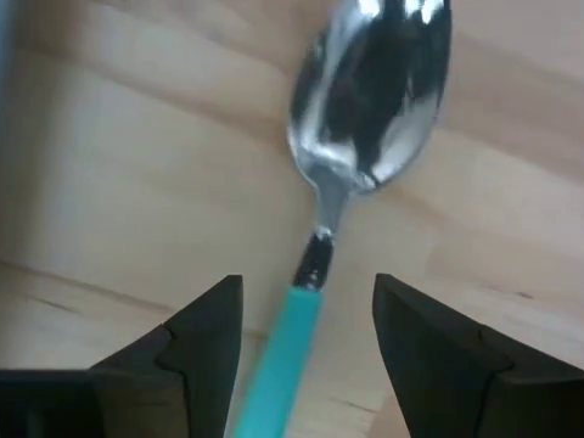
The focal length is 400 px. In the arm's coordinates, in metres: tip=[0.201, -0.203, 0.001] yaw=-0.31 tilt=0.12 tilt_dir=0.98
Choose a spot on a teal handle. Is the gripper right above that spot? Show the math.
Teal handle: pixel (284, 357)
Going straight down, the gripper lands at: (302, 267)
Offset right in the picture ≈ -0.006 m
Offset up in the picture ≈ -0.031 m
Picture right, in the arm's axes = (cos(yaw), sin(yaw)) = (cos(-0.31), sin(-0.31)) = (0.952, -0.305)
Picture up, in the arm's axes = (-sin(yaw), cos(yaw)) = (0.305, 0.952)
Move = offset right × picture right + offset up × picture up = -0.006 × (0.952, -0.305) + (-0.031) × (0.305, 0.952) = (-0.015, -0.028) m
Goal = tip + move = (0.201, -0.203) + (-0.015, -0.028) = (0.186, -0.231) m
Length of the move = √((-0.015)² + (-0.028)²) = 0.032 m
Lined up (within 0.02 m)? 0.032 ≥ 0.02, so no
